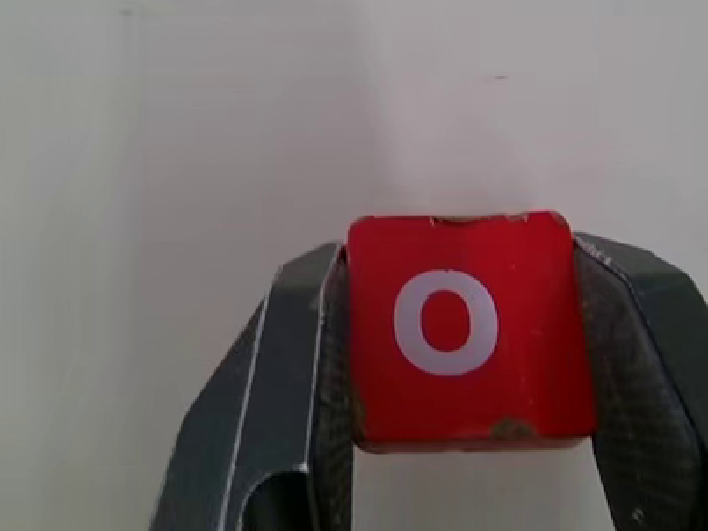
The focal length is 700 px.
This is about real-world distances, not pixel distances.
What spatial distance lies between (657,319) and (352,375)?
1.49 inches

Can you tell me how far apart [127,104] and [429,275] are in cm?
7.5

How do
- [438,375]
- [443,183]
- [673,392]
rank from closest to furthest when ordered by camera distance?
[673,392] → [438,375] → [443,183]

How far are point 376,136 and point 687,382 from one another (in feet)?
0.247

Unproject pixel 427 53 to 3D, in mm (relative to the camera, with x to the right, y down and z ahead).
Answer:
(14, -39, 126)

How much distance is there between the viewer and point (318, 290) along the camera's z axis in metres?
0.081

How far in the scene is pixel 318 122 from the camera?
0.417 feet

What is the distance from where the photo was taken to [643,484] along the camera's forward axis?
69mm

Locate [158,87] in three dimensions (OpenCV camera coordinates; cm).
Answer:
(-3.8, -3.5, 13.3)

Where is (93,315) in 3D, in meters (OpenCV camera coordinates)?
(-0.046, 0.009, 0.125)

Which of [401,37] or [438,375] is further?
[401,37]

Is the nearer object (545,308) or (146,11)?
(545,308)

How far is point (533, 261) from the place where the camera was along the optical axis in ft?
0.304

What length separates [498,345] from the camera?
0.089 m

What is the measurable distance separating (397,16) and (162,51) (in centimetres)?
4.7

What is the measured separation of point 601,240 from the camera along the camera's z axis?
92 millimetres

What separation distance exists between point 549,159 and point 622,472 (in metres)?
0.060

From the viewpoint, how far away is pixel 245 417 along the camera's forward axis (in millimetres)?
65

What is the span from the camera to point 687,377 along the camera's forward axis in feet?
0.209

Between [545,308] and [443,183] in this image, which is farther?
[443,183]

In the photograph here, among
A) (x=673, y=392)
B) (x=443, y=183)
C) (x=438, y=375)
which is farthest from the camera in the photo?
(x=443, y=183)

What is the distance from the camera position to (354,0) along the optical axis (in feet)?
0.427
